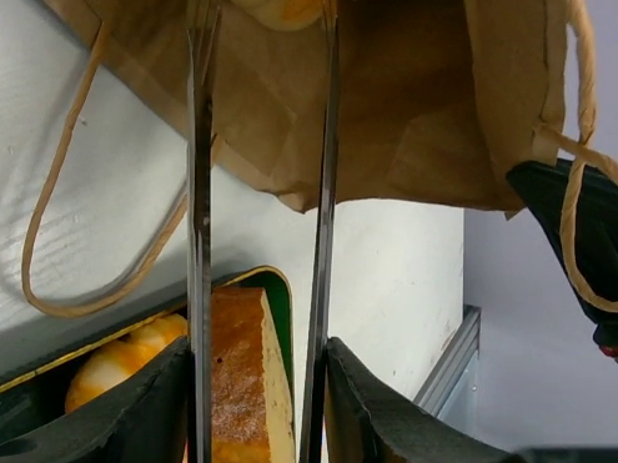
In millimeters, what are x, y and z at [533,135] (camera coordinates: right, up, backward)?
(85, 36, -189)

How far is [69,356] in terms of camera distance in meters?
0.17

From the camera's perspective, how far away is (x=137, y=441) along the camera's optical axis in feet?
0.26

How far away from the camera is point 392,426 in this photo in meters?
0.08

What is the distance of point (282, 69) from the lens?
27.3 cm

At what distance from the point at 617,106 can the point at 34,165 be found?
52.5cm

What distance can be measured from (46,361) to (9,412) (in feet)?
0.07

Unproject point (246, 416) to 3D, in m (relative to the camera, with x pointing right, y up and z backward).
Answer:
(-0.025, -0.075, -0.193)

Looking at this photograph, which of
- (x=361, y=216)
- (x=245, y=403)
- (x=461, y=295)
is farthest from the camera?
(x=461, y=295)

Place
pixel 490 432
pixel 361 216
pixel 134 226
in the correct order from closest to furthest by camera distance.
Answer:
pixel 134 226 → pixel 361 216 → pixel 490 432

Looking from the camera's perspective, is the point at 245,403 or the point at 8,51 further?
the point at 245,403

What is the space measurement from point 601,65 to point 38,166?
20.12 inches

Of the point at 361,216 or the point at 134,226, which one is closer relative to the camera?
the point at 134,226

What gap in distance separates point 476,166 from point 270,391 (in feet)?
0.46

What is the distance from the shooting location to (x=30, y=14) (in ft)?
0.55

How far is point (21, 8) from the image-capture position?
0.17 metres

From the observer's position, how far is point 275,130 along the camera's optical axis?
0.911 feet

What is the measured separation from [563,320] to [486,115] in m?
0.53

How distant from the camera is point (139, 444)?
0.260ft

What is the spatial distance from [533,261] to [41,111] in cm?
60.2

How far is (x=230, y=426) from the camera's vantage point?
0.638 ft

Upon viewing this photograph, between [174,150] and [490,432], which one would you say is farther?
[490,432]

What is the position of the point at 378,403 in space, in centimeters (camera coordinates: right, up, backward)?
(1.4, -3.3, -9.3)
